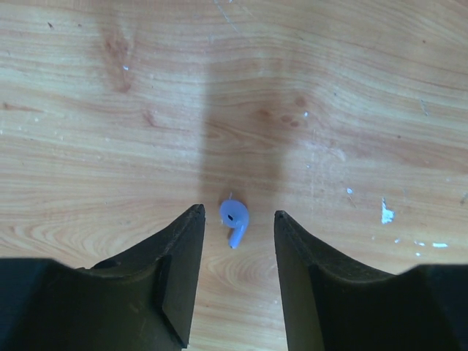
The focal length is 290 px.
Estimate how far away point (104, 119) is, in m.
0.151
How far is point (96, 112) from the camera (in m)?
0.149
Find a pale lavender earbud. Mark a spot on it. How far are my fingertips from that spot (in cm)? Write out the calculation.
Where the fingertips would meet: at (237, 213), depth: about 14.9 cm
Pale lavender earbud: at (232, 211), depth: about 16.8 cm
Ahead = object depth - fingertip depth = 16.8 - 14.9 = 1.9 cm
Right of the fingertips: about -0.3 cm
Down from the fingertips: about 0.1 cm
Straight-line distance = sqrt(ahead^2 + right^2 + down^2) = sqrt(1.9^2 + (-0.3)^2 + 0.1^2) = 1.9 cm
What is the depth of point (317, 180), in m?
0.159
